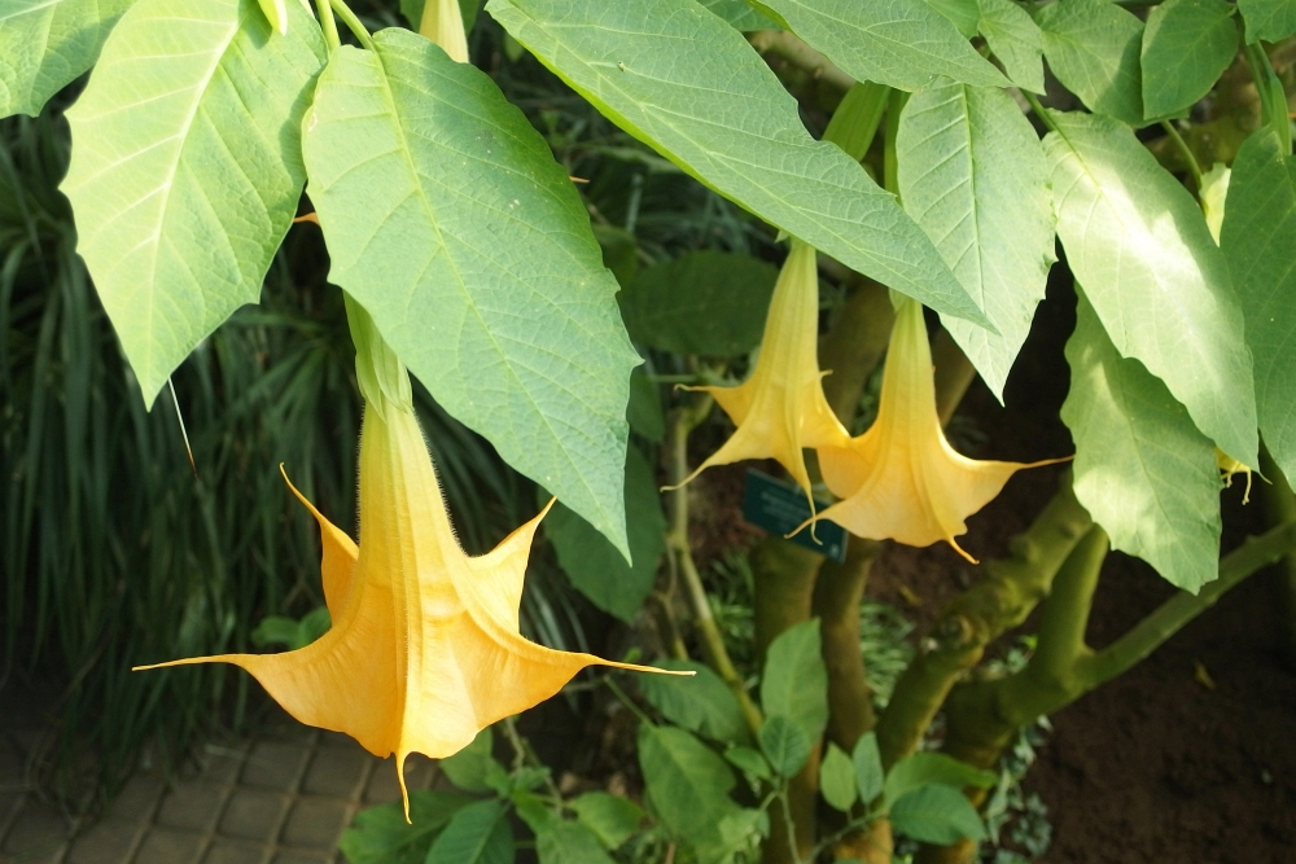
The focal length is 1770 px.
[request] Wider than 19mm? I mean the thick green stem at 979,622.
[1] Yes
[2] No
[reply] [1]
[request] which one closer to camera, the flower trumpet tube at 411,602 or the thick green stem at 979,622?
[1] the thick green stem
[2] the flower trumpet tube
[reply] [2]
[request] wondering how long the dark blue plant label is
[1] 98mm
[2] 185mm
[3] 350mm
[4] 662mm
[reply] [1]
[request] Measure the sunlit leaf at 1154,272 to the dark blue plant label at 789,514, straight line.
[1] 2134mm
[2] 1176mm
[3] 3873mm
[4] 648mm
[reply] [4]
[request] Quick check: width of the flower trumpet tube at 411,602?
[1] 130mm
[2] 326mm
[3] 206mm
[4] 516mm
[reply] [3]
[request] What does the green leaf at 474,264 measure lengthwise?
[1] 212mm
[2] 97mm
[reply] [1]
